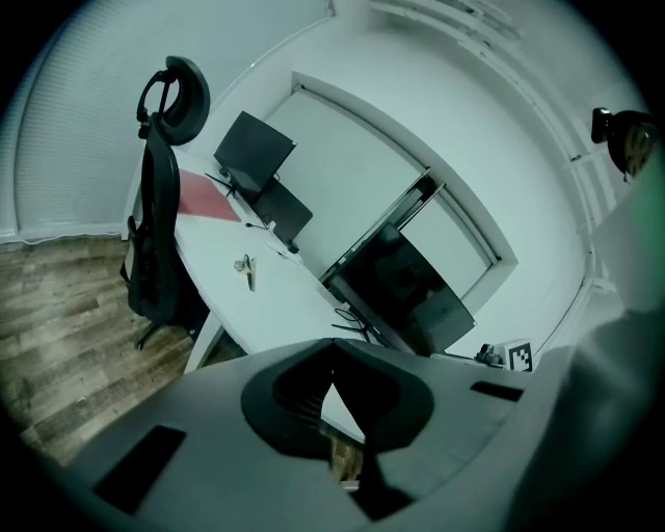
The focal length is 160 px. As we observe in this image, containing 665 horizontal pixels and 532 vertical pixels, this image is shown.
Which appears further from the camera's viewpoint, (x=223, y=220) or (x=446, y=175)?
(x=446, y=175)

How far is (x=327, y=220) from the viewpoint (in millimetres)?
1026

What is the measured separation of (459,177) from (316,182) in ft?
2.975

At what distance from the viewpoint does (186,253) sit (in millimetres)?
346

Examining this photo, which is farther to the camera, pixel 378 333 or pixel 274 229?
pixel 274 229

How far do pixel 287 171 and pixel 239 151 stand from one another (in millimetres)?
375

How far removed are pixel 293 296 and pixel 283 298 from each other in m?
0.061

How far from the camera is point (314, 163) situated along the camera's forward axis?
3.246 ft

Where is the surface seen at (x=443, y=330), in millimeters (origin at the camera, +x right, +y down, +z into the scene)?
(490, 298, 579)

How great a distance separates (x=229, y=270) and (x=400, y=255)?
0.608 metres

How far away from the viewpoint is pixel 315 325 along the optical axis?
562 millimetres

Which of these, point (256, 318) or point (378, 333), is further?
point (378, 333)

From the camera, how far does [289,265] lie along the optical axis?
2.528 ft

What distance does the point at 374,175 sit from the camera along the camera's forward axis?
0.933 metres

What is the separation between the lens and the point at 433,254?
96.7cm

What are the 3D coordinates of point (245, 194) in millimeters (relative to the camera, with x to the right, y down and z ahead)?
(-462, -368, 739)

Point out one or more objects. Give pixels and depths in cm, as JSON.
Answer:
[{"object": "clip", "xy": [245, 270], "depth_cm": 49.8}]

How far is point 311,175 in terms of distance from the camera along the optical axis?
100.4 centimetres
